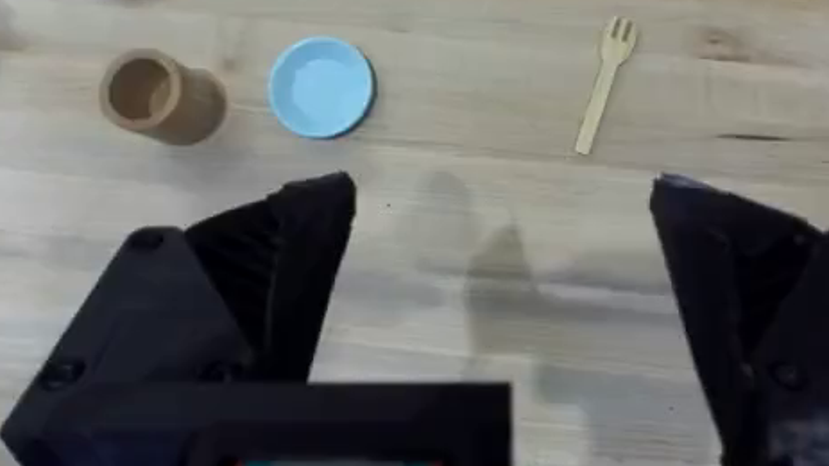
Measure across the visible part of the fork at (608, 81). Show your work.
Physical size: about 10.5 cm
Opposite edges: (592, 149), (624, 19)
Apparent size = sqrt((624 - 592)^2 + (149 - 19)^2) = 134 px
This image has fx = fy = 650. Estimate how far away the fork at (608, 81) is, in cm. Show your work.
Depth = focal length * physical size / apparent size = 650 * 10.5 / 134 = 50.9 cm
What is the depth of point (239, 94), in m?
0.50
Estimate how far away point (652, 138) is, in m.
0.49
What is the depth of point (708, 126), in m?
0.49
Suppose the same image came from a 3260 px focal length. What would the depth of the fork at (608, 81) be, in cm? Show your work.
Depth = focal length * physical size / apparent size = 3260 * 10.5 / 134 = 255.4 cm
